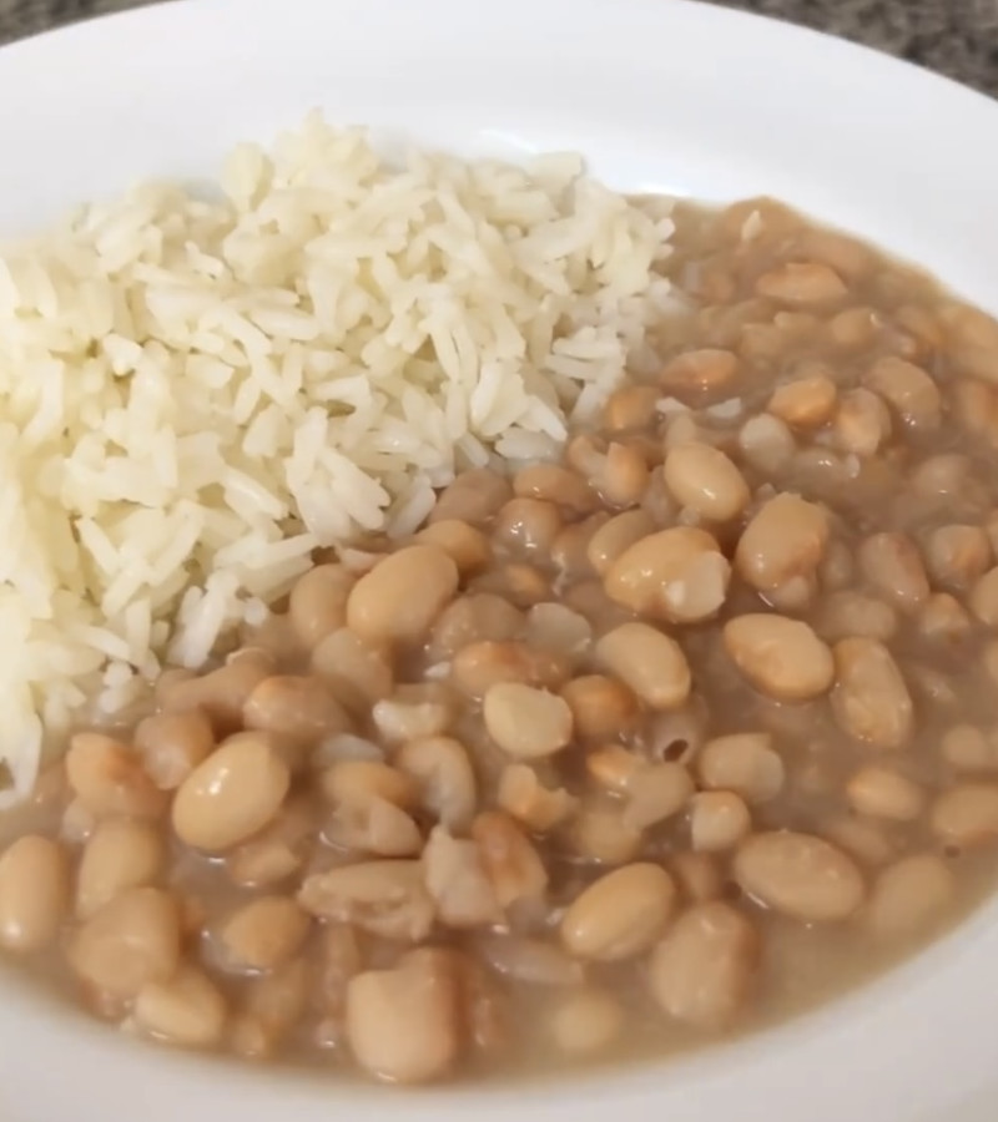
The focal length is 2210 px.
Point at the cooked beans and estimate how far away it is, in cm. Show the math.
Pixel: (705, 965)
Opposite edges: (685, 1022), (726, 904)
Size in the image = sqrt((726 - 685)^2 + (1022 - 904)^2) = 125 px
True size ≈ 1.2 cm
Distance from the camera = focal length * true size / size in the image = 2210 * 1.2 / 125 = 21.2 cm
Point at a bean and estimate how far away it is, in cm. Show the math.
Pixel: (373, 898)
Opposite edges: (301, 888), (433, 906)
Size in the image = sqrt((433 - 301)^2 + (906 - 888)^2) = 133 px
True size ≈ 1.3 cm
Distance from the camera = focal length * true size / size in the image = 2210 * 1.3 / 133 = 21.6 cm
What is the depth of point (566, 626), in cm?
24.0
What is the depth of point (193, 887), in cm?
22.0
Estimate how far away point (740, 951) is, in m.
0.212
